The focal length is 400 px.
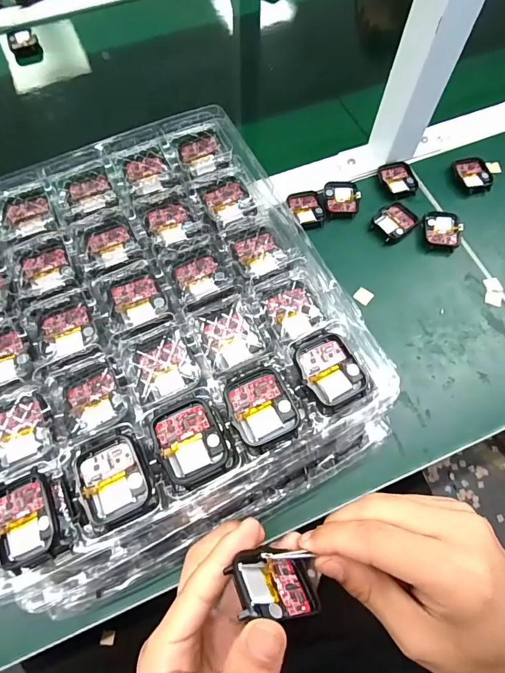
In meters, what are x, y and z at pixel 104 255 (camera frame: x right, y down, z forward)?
(-0.112, -0.061, 0.303)

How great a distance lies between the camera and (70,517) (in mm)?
231

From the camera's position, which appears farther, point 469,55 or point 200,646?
point 469,55

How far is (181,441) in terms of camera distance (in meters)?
0.236

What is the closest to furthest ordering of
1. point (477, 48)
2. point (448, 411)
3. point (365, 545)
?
point (365, 545) → point (448, 411) → point (477, 48)

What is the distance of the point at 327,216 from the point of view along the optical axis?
43.2 cm

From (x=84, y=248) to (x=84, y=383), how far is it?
0.346 feet

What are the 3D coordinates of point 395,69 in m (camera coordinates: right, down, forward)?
(0.139, -0.261, 0.390)

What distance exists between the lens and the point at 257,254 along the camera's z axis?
1.005 feet

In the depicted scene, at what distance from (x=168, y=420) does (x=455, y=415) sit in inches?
10.30

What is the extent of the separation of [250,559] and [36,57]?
0.695 m

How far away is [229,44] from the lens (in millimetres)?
729

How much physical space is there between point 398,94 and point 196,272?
286 millimetres

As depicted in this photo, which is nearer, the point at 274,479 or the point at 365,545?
the point at 365,545

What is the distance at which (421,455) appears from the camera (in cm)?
34.5

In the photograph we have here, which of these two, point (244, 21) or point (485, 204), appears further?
point (244, 21)

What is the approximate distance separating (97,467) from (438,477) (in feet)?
3.348

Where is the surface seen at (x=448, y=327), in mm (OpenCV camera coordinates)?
(191, -9, 389)

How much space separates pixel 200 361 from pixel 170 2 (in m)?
0.706

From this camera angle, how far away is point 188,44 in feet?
2.358

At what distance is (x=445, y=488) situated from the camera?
3.349 feet

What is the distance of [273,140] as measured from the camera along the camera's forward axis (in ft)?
2.460

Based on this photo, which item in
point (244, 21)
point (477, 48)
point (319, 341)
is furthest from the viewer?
point (477, 48)
